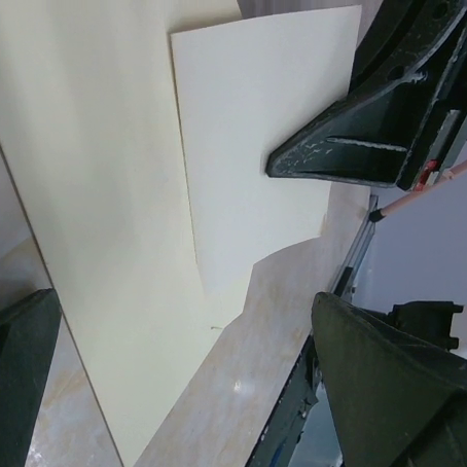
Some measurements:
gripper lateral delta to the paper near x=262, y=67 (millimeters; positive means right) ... 39
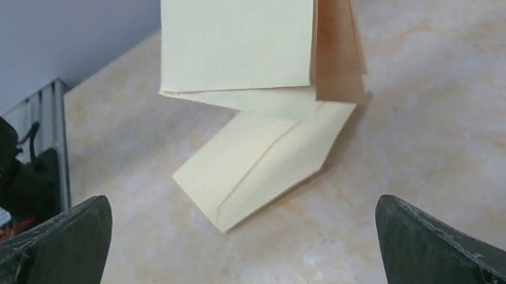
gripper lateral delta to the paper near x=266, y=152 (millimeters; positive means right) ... 16
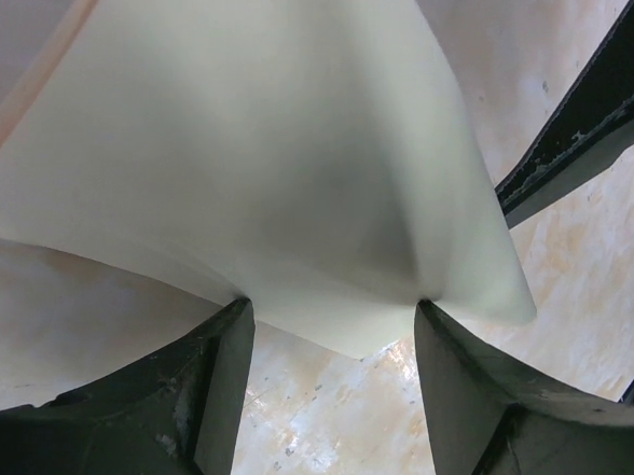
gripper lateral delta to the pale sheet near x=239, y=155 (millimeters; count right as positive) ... -25
